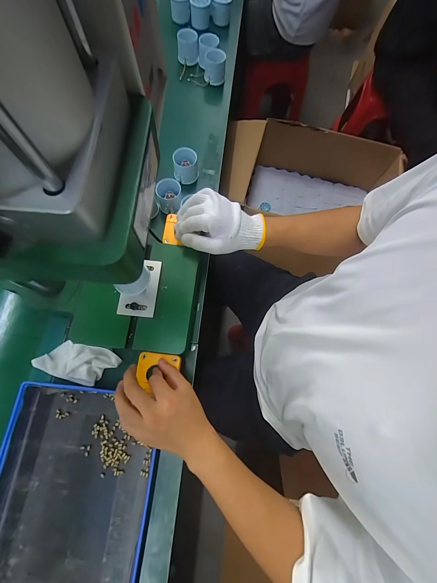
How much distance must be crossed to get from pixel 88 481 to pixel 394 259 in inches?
21.18

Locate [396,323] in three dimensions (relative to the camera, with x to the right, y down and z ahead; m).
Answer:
(0.167, 0.030, 0.236)

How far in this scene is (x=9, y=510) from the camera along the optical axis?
39.8cm

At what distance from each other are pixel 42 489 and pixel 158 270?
39.7 cm

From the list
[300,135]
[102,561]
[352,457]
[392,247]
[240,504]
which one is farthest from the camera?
[300,135]

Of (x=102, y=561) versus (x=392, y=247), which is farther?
(x=102, y=561)

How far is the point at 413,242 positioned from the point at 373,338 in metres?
0.101

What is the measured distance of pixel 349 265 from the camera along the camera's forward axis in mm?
320

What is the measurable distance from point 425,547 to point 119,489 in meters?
0.414

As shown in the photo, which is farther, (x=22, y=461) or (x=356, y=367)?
(x=22, y=461)

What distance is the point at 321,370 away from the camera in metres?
0.302

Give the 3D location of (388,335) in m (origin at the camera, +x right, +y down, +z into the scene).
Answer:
(0.161, 0.041, 0.238)

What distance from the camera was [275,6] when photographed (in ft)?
3.759

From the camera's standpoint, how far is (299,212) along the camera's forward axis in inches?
49.50

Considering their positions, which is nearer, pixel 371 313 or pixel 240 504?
pixel 371 313

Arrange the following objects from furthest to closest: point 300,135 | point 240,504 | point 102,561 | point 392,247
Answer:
1. point 300,135
2. point 102,561
3. point 240,504
4. point 392,247

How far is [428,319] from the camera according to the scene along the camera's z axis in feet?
0.693

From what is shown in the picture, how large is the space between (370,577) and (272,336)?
0.974 ft

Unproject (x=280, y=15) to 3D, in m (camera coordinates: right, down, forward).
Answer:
(0.285, -1.272, 1.161)

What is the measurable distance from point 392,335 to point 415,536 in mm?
142

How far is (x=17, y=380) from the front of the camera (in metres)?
0.453

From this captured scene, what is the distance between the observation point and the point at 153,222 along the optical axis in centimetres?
56.5

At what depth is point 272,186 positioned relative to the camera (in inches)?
49.37
